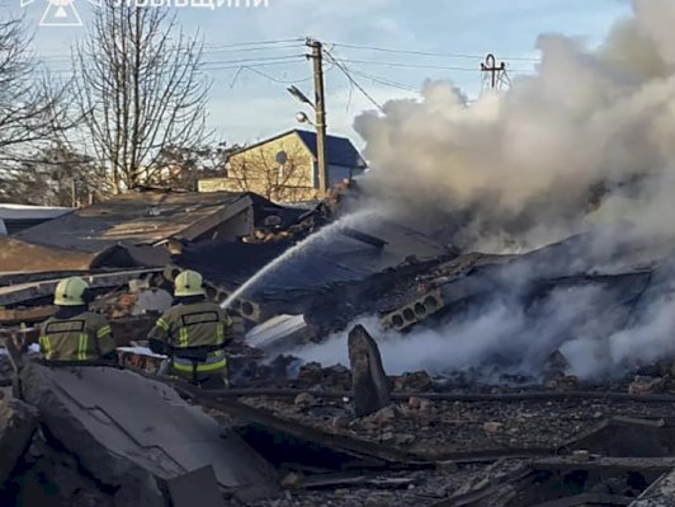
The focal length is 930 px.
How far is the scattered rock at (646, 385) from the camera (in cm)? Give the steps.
Edge pixels: (628, 385), (663, 386)
Actual size ≈ 31.7 cm
Size in pixels = √((663 − 628)² + (386 − 385)²) = 35 px
Depth = focal length × actual size / size in pixels = 930 × 31.7 / 35 = 842.3 cm
